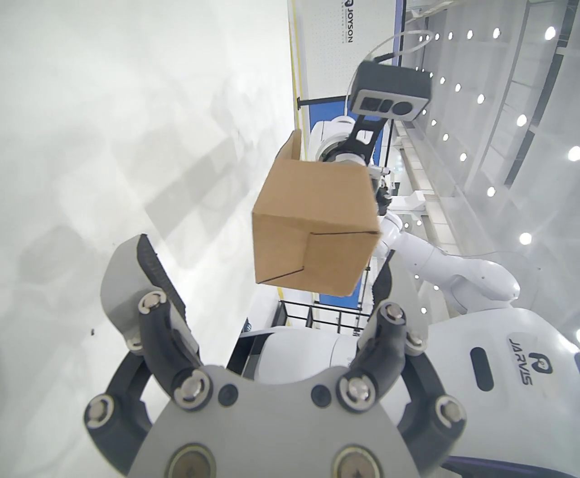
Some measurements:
When you look at this picture and think about how far things are from the camera, which would you say is nearer, the white wall panel at [317, 55] or the surface at [324, 375]? Format: JSON
=> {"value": "surface at [324, 375]"}
What distance is the surface at [447, 267] from the camera at? Measure in centimetres. Format: JSON
=> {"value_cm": 53.7}
Say which is more distant from the camera: the surface at [151, 145] or the surface at [501, 163]. Format: JSON
=> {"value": "surface at [501, 163]"}
Which is nearer in depth, the surface at [472, 379] or the surface at [497, 247]? Format: JSON
=> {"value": "surface at [472, 379]"}
